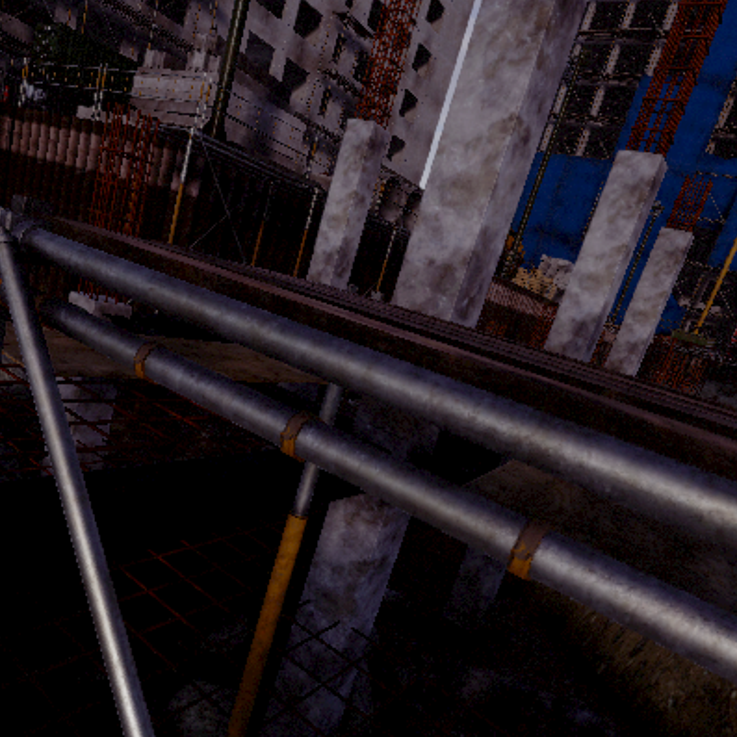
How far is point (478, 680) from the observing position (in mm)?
8784

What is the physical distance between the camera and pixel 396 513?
18.5ft

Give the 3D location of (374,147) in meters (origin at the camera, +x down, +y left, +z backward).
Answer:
(-4.09, -0.04, -11.86)

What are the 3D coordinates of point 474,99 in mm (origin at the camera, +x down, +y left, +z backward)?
(-2134, -826, -5181)

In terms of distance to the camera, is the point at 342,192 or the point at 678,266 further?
the point at 678,266

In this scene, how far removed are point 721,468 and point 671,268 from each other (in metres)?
14.4

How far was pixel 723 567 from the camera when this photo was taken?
15.9 ft

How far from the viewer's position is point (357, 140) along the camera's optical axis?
11.8 metres

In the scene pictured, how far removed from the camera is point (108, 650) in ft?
3.19

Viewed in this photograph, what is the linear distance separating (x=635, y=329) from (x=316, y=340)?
1427cm

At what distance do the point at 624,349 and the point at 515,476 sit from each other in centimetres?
926

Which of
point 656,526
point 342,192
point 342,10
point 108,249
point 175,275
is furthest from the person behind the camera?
point 342,10

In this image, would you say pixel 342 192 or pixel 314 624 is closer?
pixel 314 624

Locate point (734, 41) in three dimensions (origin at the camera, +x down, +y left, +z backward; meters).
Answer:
(-29.01, -32.78, -60.53)

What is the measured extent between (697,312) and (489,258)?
64667 mm

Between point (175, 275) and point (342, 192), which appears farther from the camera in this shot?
point (342, 192)

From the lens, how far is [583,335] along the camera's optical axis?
949 centimetres

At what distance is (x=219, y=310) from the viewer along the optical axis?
91 cm

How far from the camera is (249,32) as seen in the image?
45.0 meters

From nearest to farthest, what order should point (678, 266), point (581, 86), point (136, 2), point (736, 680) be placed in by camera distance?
point (736, 680) < point (678, 266) < point (136, 2) < point (581, 86)

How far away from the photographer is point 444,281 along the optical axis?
524 centimetres

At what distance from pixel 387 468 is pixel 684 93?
33.7ft

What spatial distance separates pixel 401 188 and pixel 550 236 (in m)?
49.9
